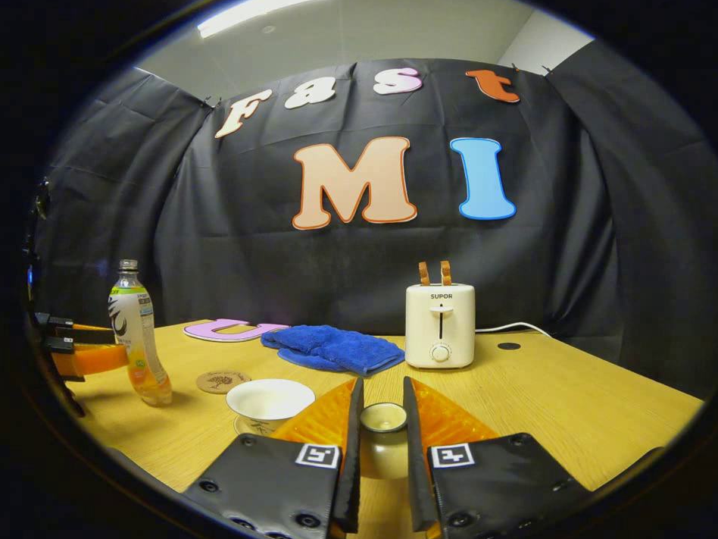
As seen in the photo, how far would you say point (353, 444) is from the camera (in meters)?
0.071

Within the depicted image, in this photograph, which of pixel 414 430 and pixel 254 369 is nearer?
pixel 414 430

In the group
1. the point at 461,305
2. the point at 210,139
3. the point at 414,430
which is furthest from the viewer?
the point at 210,139

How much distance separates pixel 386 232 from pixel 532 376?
579 millimetres

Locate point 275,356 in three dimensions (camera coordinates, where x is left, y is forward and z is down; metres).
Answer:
(0.201, 0.514, 0.228)

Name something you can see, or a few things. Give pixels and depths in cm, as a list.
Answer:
- lid (382, 418): 10.9 cm

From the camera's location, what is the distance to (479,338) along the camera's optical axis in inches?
23.64

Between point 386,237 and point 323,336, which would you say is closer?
point 323,336

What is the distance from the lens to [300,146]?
0.785 metres

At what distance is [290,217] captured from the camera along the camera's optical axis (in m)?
0.809

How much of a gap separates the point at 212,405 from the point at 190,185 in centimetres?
116.1

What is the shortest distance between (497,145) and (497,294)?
560 millimetres

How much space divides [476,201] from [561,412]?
0.651m

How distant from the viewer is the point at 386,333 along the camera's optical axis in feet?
2.459

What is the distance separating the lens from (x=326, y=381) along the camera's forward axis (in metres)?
0.385

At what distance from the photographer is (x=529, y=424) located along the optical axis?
0.176m

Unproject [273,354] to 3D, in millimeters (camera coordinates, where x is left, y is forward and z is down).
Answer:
(213, 531, 229)

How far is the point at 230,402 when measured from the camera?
0.594 feet
